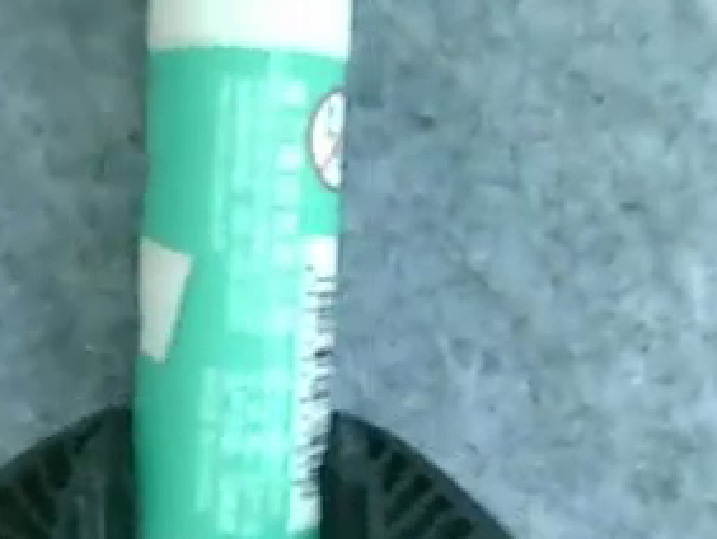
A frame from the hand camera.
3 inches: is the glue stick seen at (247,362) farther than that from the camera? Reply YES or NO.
YES
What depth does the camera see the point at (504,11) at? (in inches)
approx. 5 inches
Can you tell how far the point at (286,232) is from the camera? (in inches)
approx. 4 inches
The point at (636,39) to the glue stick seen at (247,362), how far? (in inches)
approx. 2 inches
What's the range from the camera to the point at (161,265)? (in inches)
approx. 4 inches
